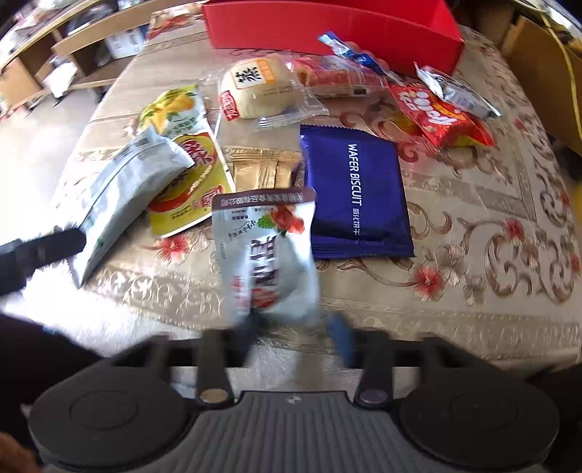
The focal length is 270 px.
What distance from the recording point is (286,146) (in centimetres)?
20.0

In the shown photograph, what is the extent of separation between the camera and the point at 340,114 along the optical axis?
0.211m

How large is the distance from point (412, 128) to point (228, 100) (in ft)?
0.512

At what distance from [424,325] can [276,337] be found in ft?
0.319

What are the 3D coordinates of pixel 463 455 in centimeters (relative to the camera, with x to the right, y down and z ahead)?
(3.1, 3.7, 3.2)

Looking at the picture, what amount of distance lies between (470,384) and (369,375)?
0.028m

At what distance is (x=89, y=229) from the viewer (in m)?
0.169

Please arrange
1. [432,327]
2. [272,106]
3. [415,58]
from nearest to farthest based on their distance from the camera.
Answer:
1. [432,327]
2. [272,106]
3. [415,58]

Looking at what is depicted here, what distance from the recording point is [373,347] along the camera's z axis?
8.3 cm

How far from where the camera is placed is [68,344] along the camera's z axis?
15.5 cm

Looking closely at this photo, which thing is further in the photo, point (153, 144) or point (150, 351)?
point (153, 144)

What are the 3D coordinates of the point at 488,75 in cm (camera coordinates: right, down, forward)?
(26.7, -24.3, 23.7)

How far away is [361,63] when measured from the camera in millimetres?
192

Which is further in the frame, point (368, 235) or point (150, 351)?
point (368, 235)

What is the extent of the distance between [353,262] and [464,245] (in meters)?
0.090

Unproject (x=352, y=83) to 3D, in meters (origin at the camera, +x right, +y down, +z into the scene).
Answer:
(0.047, -0.136, 0.184)

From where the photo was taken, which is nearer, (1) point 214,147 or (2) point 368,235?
(2) point 368,235

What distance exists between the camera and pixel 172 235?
17.7 cm

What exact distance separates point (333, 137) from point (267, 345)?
0.152m

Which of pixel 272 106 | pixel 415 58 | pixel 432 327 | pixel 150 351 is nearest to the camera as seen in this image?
pixel 150 351

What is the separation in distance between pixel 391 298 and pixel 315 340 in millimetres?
56

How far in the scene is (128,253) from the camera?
0.580 ft

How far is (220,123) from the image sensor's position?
0.690 feet
